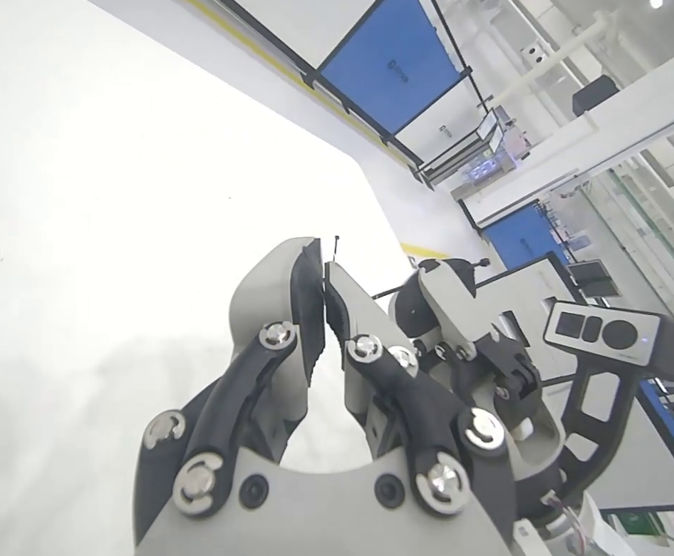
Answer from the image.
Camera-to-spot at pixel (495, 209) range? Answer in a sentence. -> The distance between the lens and the spot at pixel (495, 209) is 3994 mm.
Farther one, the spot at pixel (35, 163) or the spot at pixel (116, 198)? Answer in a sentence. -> Given the spot at pixel (35, 163) and the spot at pixel (116, 198), the farther one from the lens is the spot at pixel (116, 198).
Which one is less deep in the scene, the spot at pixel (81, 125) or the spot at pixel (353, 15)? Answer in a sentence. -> Of the spot at pixel (81, 125) and the spot at pixel (353, 15), the shallower in depth is the spot at pixel (81, 125).
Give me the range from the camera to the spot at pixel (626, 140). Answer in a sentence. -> The spot at pixel (626, 140) lies at roughly 3140 mm from the camera.
